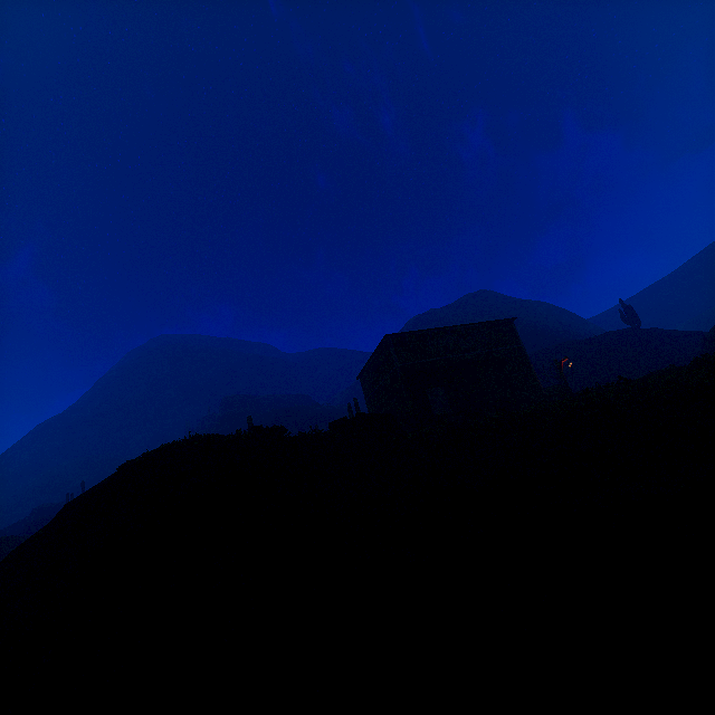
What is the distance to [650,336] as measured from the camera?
122 feet

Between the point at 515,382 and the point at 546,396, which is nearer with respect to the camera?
the point at 546,396

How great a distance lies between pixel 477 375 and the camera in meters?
23.9

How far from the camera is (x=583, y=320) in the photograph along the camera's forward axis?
209 feet

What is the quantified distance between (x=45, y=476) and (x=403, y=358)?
70.3m

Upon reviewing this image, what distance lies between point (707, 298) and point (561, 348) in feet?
208

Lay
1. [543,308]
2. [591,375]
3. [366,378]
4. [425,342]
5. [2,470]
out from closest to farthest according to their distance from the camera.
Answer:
[425,342] < [366,378] < [591,375] < [543,308] < [2,470]

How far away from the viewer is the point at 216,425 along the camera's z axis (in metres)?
59.2

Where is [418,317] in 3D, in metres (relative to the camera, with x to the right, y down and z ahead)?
(13.21, -8.60, 77.56)

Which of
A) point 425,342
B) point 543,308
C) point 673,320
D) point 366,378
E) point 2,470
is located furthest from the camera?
point 673,320

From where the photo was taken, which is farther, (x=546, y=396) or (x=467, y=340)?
(x=467, y=340)

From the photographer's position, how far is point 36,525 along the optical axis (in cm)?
3831

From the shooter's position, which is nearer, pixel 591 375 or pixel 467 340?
pixel 467 340

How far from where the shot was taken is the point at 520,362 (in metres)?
25.2

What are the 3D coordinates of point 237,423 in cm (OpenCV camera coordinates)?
(-1834, 1015, 5459)

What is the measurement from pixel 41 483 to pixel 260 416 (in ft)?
128

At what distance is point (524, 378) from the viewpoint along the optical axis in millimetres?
24750

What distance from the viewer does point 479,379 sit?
78.3ft

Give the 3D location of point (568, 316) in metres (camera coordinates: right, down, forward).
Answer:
(37.20, -7.20, 63.16)

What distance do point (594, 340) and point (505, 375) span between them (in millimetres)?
24063

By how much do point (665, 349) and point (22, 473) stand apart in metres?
106

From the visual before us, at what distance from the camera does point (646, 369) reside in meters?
34.2

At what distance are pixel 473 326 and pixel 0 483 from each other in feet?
280
